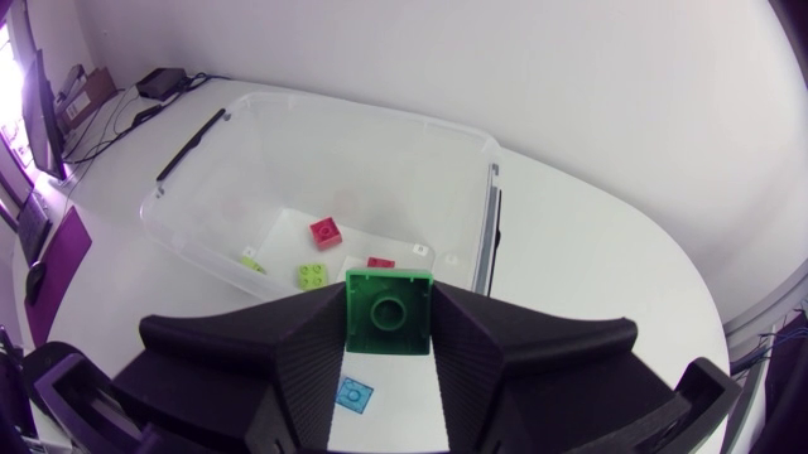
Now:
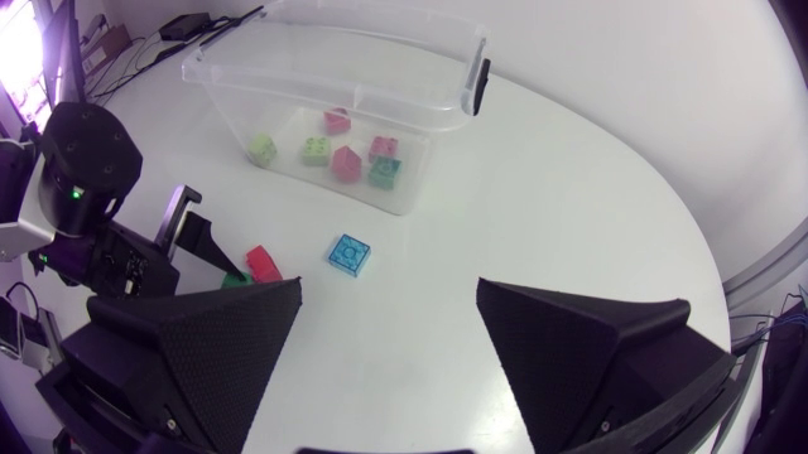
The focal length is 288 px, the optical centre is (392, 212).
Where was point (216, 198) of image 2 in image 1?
hidden
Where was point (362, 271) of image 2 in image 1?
[366, 410]
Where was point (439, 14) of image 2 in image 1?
[439, 123]
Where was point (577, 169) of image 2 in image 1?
[583, 257]
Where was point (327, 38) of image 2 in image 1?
[305, 144]
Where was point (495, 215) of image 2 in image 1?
hidden
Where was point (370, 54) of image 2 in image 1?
[356, 165]
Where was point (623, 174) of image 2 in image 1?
[628, 247]
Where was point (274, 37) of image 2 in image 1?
[244, 141]
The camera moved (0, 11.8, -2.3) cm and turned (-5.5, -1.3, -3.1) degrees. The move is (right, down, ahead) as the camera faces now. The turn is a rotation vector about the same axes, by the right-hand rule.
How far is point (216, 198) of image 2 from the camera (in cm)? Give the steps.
In image 1: hidden, so can't triangulate
Estimated depth ≈ 33.1 cm
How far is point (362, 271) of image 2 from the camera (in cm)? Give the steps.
In image 1: (366, 410)
Lens distortion: too large to triangulate
Estimated depth ≈ 29.4 cm
